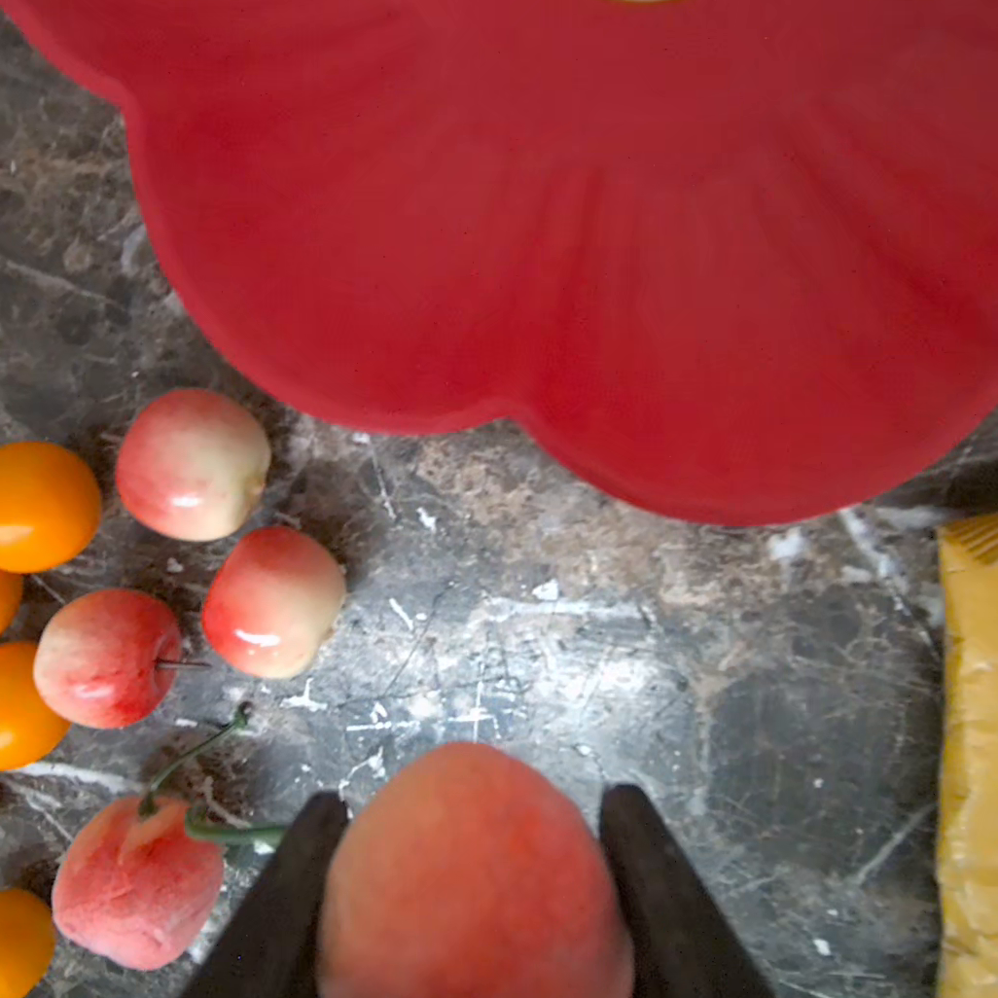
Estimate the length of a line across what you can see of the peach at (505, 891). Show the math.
Physical size ≈ 3.3 cm
Opposite edges: (325, 891), (616, 891)
Apparent size = 616 - 325 = 291 px
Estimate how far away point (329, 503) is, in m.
0.18
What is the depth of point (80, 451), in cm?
19.3
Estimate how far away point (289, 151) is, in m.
0.14
